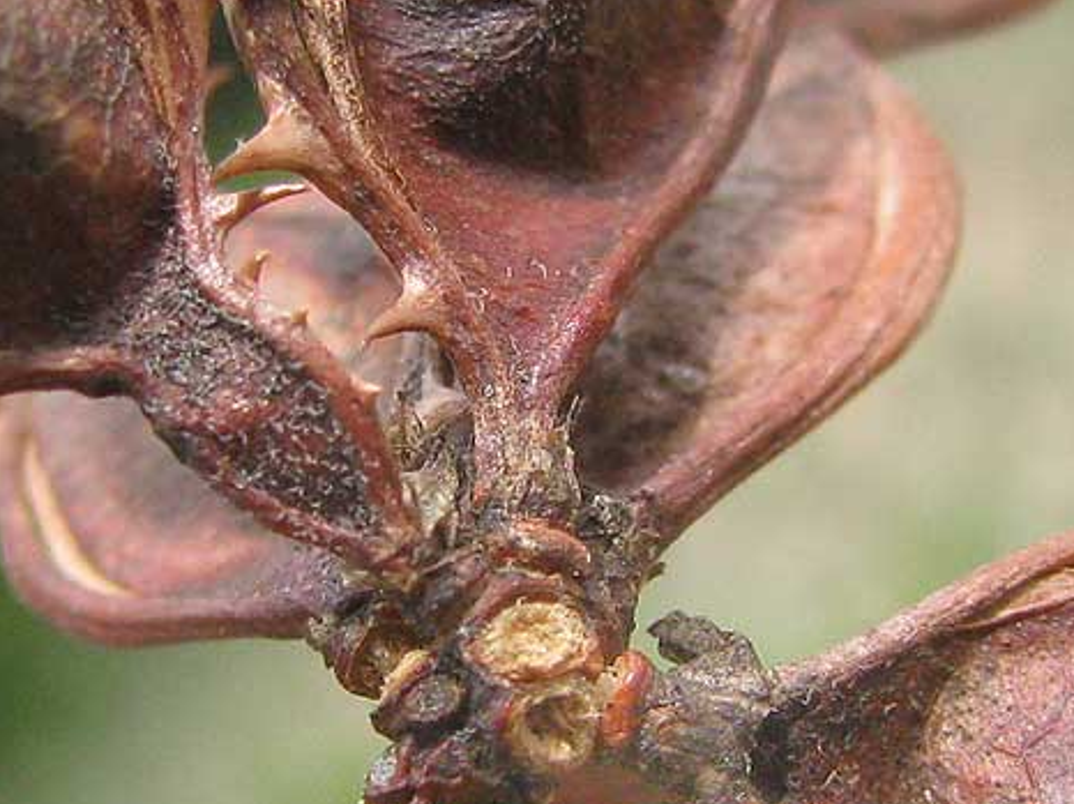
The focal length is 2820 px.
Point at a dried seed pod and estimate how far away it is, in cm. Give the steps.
Position in the image: (773, 291)
Opposite edges: (634, 494), (902, 93)
Size in the image = √((902 - 634)² + (494 - 93)²) = 482 px
Real size ≈ 2.1 cm
Depth = focal length × real size / size in the image = 2820 × 2.1 / 482 = 12.3 cm
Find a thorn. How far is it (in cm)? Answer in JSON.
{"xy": [277, 148], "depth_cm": 10.2}
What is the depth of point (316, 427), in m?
0.10
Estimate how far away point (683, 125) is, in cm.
11.8
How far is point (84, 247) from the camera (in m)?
0.10
